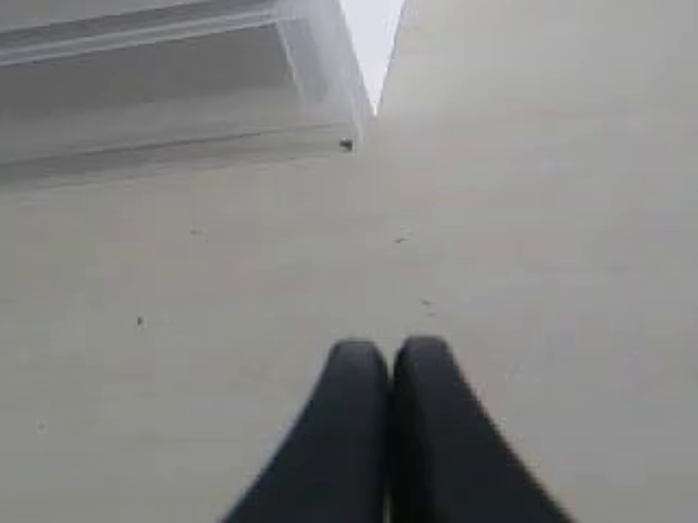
> Is pixel 226,429 out past 200 mm from the camera? True or false?
true
> What distance is there between pixel 482,47 and pixel 469,465? [millimetres] Just the number.
444
> Distance, pixel 259,160 to pixel 311,384? [millimetres] Just the number.
145
> Looking from the camera, how much further away is pixel 259,160 than pixel 552,289? [millimetres] Just the number.
112
> How far is pixel 311,384 from me, looking through this camera? [millimetres] Just the number.
379
